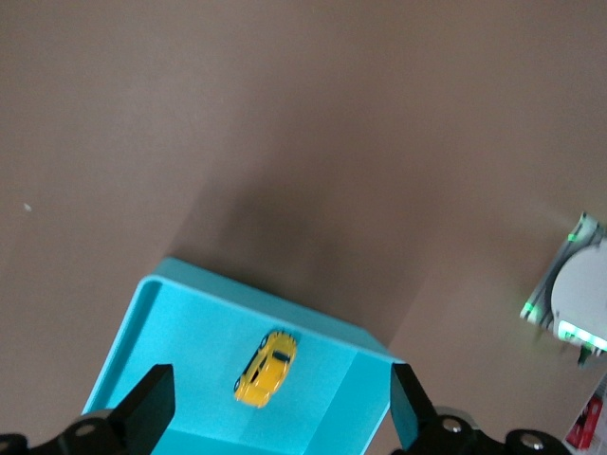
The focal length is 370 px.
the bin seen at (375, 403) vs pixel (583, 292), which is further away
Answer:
pixel (583, 292)
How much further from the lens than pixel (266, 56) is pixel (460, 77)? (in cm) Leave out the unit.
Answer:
6.7
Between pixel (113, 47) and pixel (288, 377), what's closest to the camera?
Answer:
pixel (113, 47)
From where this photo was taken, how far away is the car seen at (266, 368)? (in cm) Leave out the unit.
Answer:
46.3
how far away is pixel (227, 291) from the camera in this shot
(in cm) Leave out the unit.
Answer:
39.8
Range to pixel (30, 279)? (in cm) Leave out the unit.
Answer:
40.1
